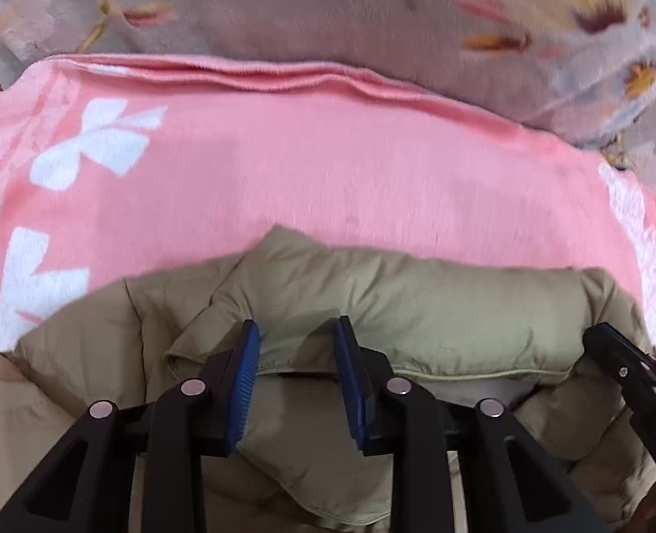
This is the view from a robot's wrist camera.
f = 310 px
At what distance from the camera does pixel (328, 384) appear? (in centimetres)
10.9 centimeters

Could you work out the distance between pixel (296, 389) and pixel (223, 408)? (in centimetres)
4.3 centimeters

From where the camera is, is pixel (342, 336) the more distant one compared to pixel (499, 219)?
no

